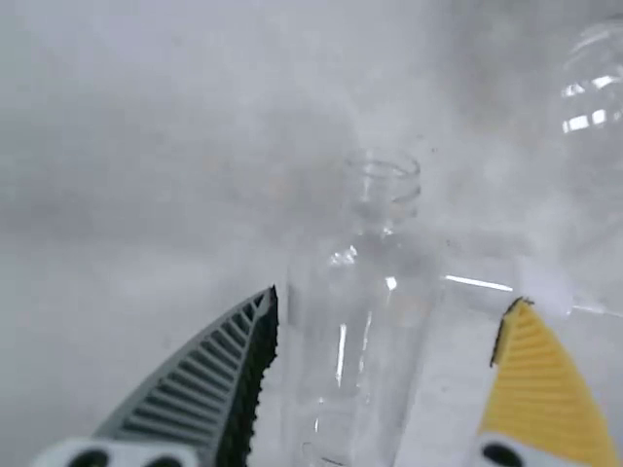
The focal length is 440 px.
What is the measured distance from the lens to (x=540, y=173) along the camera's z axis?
5.02 inches

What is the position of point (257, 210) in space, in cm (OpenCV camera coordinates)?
(-1.7, -0.7, 13.0)

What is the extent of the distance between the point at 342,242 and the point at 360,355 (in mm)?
41

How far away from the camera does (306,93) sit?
4.48 inches

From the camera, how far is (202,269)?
0.461 feet

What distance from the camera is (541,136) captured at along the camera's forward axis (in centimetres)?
12.2

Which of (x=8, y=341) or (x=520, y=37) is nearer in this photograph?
(x=520, y=37)

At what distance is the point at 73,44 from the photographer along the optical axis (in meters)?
0.106

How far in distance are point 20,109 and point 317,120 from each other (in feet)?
0.251

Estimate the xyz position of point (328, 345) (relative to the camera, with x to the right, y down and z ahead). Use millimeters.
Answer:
(5, 37, 147)

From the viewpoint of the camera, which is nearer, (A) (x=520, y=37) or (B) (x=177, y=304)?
(A) (x=520, y=37)

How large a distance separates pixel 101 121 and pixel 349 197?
0.230 ft

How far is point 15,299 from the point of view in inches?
5.67

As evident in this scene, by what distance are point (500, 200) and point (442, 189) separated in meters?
0.019

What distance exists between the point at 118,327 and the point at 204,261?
0.138 ft

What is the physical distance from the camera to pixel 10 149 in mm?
119

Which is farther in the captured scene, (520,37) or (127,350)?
(127,350)

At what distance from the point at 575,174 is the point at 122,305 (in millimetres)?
147

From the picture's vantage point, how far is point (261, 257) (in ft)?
0.456

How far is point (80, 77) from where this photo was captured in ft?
0.361

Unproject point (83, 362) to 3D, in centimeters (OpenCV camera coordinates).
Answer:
(-8.3, 4.6, 15.9)
